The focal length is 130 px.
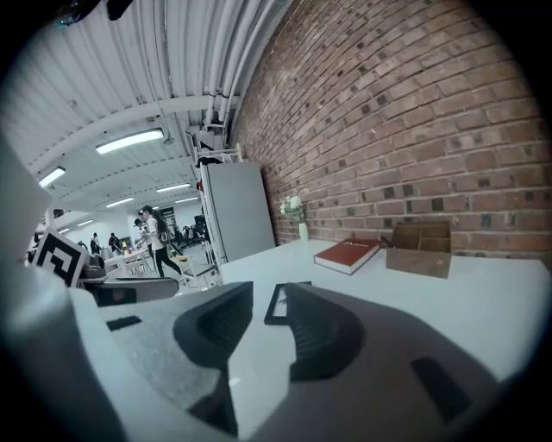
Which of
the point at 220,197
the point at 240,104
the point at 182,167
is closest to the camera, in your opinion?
the point at 220,197

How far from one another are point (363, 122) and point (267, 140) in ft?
2.815

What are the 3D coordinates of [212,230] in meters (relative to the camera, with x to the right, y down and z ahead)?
(-0.471, 0.085, 1.019)

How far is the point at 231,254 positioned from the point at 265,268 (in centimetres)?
61.3

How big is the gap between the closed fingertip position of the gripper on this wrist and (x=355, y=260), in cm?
40.0

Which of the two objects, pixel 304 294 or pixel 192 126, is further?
pixel 192 126

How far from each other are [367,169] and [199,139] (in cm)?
245.2

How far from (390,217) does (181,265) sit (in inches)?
80.67

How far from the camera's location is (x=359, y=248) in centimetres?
44.9

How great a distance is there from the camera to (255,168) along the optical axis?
1.181 meters

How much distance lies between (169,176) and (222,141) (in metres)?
2.338

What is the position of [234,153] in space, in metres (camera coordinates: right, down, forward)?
(-0.491, -0.927, 1.642)

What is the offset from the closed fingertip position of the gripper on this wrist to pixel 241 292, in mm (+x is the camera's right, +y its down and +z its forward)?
(-14, -1, -19)

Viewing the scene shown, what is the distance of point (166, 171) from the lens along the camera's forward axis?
9.461ft

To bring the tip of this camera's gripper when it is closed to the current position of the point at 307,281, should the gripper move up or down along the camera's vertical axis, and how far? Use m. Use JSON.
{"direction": "down", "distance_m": 0.136}

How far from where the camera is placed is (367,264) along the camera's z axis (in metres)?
0.377

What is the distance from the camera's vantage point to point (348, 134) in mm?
465

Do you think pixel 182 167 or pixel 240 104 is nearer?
pixel 240 104

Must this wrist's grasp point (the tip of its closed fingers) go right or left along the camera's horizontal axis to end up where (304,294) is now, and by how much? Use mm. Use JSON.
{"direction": "right", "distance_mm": 31}

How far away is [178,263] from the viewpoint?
4.698 feet

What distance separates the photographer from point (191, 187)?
3.482 metres

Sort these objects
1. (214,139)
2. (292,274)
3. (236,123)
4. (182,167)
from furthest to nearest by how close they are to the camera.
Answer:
1. (182,167)
2. (214,139)
3. (236,123)
4. (292,274)

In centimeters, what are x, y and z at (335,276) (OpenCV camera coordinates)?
(21.0, 18.1, 37.6)

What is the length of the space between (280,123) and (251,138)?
0.638 metres

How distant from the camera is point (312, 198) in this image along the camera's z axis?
30.86 inches

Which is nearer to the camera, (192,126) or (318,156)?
(318,156)

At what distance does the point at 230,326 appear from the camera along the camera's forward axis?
0.070 m
